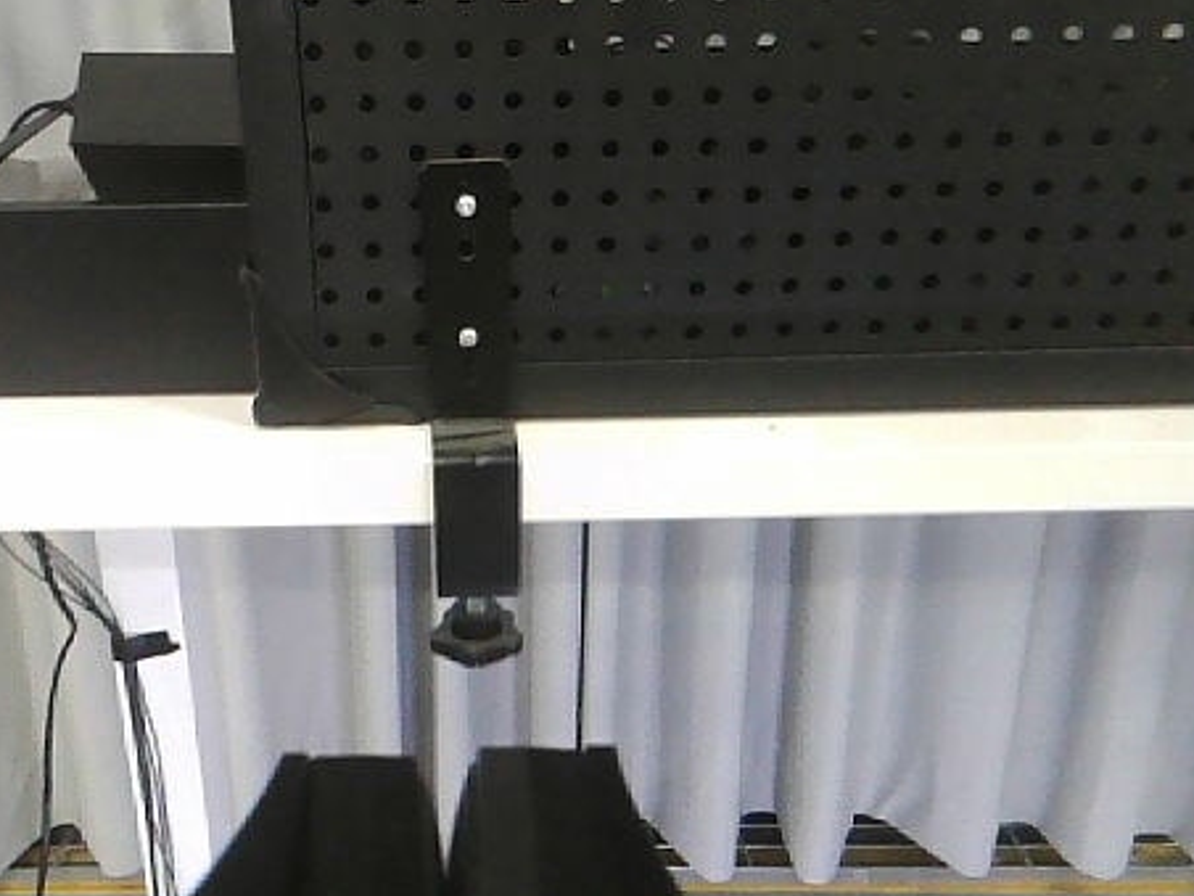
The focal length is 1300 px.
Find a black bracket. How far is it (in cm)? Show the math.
Position in the image: (460, 194)
Opposite edges: (464, 163), (478, 665)
Span in pixels = sqrt((478 - 464)^2 + (665 - 163)^2) = 502 px
Actual span ≈ 18.2 cm
Distance from the camera = focal length * actual span / span in pixels = 1300 * 18.2 / 502 = 47.1 cm
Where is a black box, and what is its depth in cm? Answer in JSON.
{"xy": [56, 289], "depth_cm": 48.6}
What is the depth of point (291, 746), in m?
1.375
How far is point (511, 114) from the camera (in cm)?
42.5
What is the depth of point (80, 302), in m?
0.489
